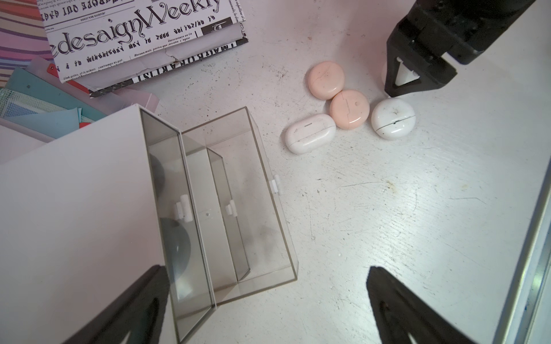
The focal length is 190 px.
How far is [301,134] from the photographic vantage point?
24.7 cm

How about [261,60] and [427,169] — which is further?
[261,60]

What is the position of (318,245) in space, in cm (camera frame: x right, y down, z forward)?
(5.3, 9.0, 24.0)

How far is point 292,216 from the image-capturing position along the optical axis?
25.2 centimetres

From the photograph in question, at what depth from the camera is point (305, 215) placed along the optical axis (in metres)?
0.249

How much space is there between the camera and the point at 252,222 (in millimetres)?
258

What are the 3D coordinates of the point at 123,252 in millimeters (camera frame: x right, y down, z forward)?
(-98, 51, 124)

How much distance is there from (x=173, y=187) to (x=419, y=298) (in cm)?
15.5

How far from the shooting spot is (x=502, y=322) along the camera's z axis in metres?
0.200

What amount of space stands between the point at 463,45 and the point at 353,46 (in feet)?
0.491

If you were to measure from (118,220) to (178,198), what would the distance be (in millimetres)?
38

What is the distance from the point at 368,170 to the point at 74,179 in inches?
11.31

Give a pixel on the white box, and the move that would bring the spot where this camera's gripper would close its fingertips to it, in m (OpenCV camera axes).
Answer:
[74, 209], offset (-0.143, -0.024, 0.041)

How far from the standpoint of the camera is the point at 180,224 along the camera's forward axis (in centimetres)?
14.3

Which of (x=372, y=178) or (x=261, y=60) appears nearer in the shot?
(x=372, y=178)

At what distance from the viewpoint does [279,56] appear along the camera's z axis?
0.297m

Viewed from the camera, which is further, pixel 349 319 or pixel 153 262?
pixel 349 319

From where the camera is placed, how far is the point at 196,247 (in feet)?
0.504

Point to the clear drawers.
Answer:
[238,193]
